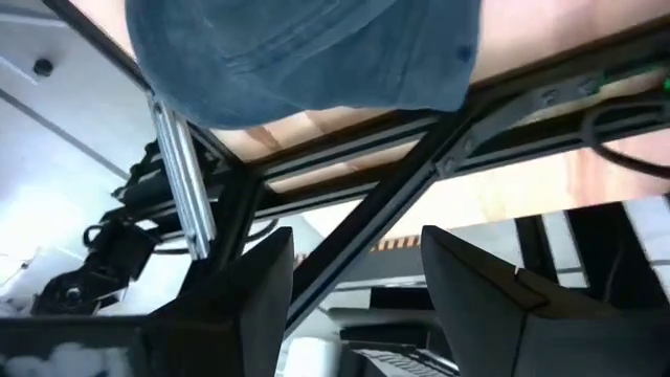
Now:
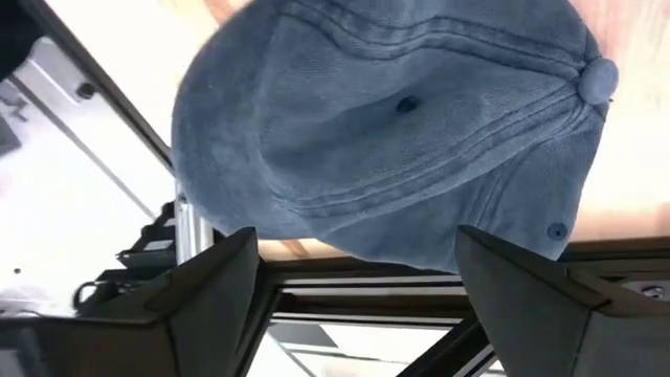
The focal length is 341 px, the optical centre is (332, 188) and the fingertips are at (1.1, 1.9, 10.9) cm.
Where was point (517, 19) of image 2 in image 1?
out of view
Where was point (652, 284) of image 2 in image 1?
[550, 88]
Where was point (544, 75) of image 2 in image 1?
out of view
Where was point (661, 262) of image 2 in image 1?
[558, 72]
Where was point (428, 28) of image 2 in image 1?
out of view
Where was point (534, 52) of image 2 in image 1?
out of view
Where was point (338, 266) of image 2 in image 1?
[306, 149]
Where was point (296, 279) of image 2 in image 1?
[271, 168]
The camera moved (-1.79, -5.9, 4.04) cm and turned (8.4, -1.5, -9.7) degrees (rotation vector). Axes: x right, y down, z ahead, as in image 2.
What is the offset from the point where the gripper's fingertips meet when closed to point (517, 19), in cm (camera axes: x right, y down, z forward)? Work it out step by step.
Same point in image 1: out of view, so can't triangulate
Depth by eye ≈ 13.1 cm
Right of the camera = (x − centre x) × depth ÷ focal length = (517 − 332) × 13.1 ÷ 341 = 7.1 cm
Down from the camera = (y − centre y) × depth ÷ focal length = (19 − 188) × 13.1 ÷ 341 = -6.5 cm
From the fingertips = (right, down, depth) − fingertips = (7.1, -6.5, 13.1) − (1.1, 1.9, 10.9) = (6.0, -8.4, 2.2) cm
Between the fingers? no
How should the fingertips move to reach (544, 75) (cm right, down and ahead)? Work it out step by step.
Same point in image 1: out of view, so can't triangulate
Depth by eye ≈ 13.6 cm
Right of the camera ≈ 8.6 cm
Down from the camera ≈ -4.6 cm
From the fingertips = (right, down, depth) − fingertips = (8.6, -4.6, 13.6) − (1.1, 1.9, 10.9) = (7.5, -6.5, 2.7) cm
Between the fingers? no
